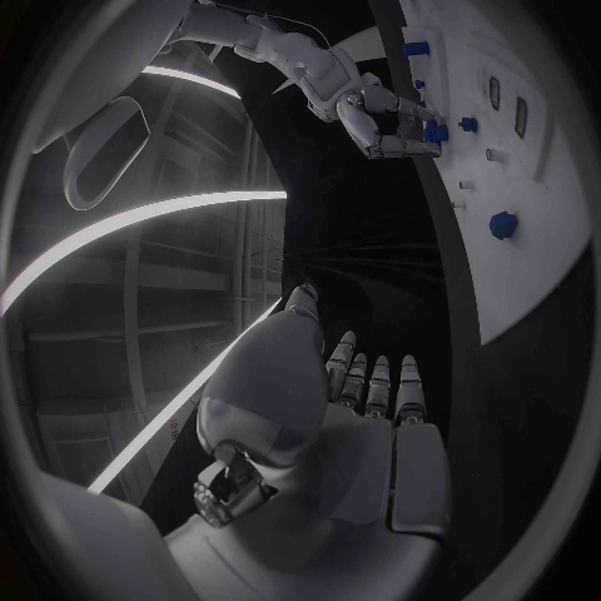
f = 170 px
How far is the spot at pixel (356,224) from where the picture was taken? 3.8 feet
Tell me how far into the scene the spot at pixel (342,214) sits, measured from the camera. 4.1 feet
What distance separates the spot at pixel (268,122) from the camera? 4.0 feet
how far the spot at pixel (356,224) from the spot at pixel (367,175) 1.3 feet
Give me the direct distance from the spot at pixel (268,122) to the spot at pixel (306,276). 4.0 feet
